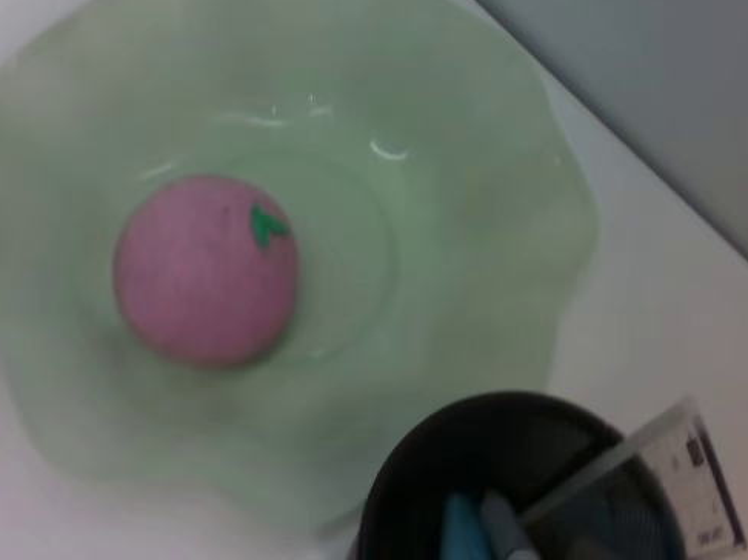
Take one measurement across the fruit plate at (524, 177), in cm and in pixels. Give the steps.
Real size ~ 21.4 cm
Edge pixels: (12, 390), (528, 57)
Size in pixels = sqrt((528 - 12)**2 + (390 - 57)**2) = 614 px
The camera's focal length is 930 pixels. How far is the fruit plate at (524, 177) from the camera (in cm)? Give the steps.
Depth = focal length * real size / size in pixels = 930 * 21.4 / 614 = 32.4 cm
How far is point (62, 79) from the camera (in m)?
0.342
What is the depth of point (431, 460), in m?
0.258
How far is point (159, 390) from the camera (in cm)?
33.3
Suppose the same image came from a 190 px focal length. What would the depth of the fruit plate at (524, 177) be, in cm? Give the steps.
Depth = focal length * real size / size in pixels = 190 * 21.4 / 614 = 6.6 cm
